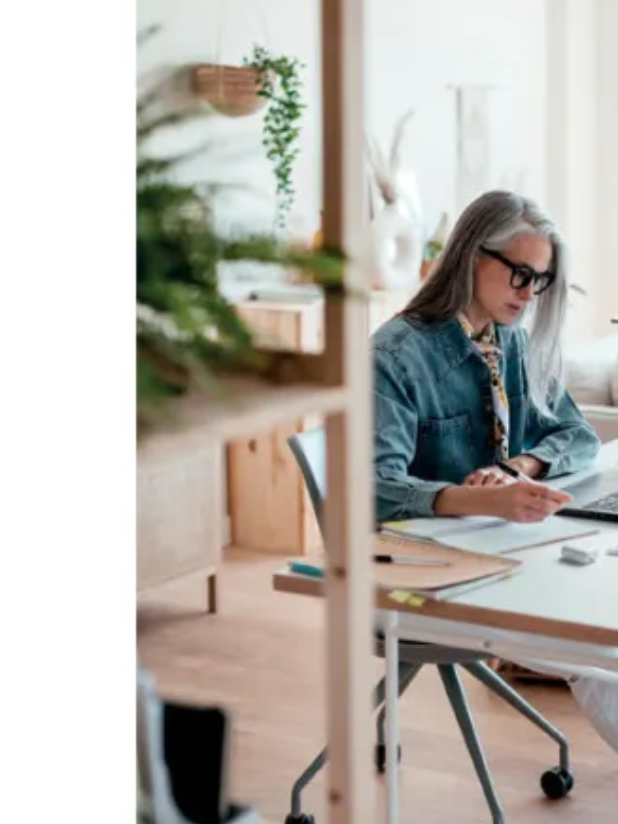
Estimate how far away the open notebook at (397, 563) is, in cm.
234.4
